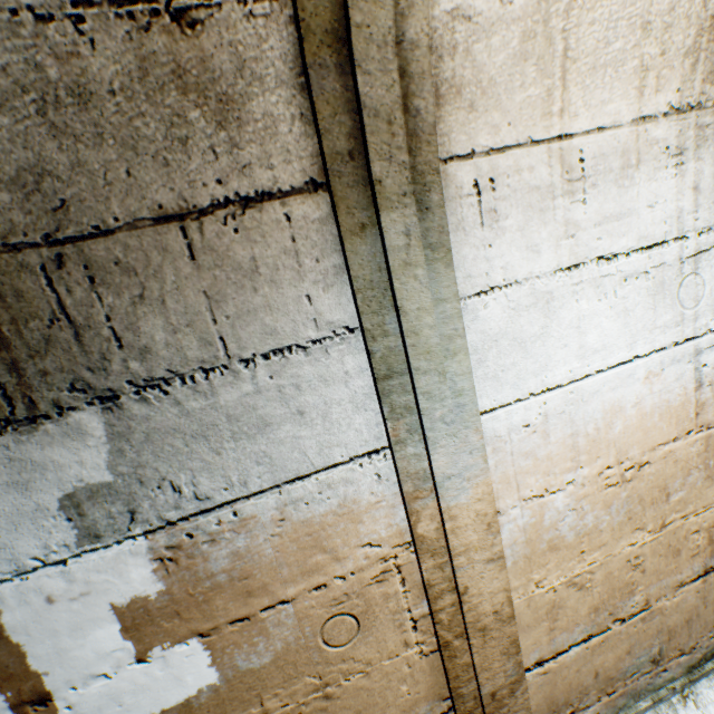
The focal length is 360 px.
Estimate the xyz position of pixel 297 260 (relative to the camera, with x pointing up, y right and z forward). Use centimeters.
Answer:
(22, -14, 82)

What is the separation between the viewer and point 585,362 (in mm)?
1076

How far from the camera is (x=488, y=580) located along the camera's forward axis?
1083mm

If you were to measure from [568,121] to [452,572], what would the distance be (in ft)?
4.14

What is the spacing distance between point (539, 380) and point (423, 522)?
53 cm

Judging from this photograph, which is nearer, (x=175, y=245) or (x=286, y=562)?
(x=175, y=245)

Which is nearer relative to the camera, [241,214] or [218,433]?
[241,214]

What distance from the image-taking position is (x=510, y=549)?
1.13 metres

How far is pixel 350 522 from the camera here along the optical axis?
979 millimetres

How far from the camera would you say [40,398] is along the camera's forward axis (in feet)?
2.47

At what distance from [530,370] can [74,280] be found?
114 centimetres

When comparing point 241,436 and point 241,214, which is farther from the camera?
point 241,436

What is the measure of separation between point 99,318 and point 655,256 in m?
1.49

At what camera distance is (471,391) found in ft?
3.14

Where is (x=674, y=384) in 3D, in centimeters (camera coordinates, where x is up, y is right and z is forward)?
(-9, 105, 118)

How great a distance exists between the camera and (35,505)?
78 cm

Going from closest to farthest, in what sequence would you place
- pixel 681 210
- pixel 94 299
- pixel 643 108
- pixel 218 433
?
pixel 94 299 → pixel 218 433 → pixel 643 108 → pixel 681 210

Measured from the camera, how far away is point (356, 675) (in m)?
1.07

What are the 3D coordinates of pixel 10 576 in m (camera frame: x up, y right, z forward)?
(-0.49, -0.77, 0.80)

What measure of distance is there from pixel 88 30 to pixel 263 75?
29cm

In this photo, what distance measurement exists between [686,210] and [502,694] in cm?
162

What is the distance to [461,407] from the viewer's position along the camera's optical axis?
3.14 feet

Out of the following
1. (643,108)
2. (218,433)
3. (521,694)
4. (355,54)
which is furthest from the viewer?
(521,694)
